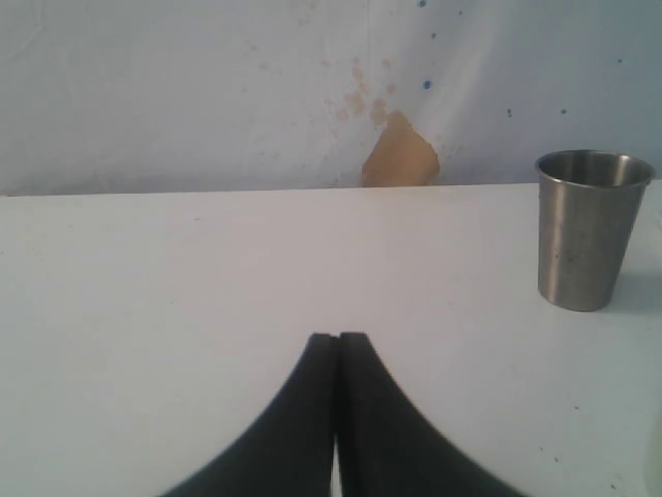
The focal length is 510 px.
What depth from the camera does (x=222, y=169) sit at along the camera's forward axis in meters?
0.82

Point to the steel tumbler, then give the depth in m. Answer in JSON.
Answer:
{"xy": [585, 229], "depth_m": 0.399}

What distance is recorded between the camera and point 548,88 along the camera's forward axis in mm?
707

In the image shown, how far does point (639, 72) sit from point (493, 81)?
18.4 cm

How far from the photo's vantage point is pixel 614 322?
16.74 inches

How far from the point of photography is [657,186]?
686 mm

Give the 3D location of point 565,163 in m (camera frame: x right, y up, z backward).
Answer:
(0.208, 0.056, -0.452)

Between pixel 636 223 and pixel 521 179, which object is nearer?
pixel 636 223

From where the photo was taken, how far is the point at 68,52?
2.428ft

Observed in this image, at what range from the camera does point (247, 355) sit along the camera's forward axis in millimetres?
425

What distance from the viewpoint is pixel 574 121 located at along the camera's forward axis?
0.72 meters

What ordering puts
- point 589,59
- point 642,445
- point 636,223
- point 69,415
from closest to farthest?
point 642,445 → point 69,415 → point 636,223 → point 589,59

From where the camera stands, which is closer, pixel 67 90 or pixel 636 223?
pixel 636 223

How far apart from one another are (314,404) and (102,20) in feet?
2.54

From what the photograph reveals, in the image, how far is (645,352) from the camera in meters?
0.39

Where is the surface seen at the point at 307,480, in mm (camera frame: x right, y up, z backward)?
(-3, -31, -62)

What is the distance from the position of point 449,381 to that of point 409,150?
466 millimetres

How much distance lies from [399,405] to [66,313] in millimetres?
495
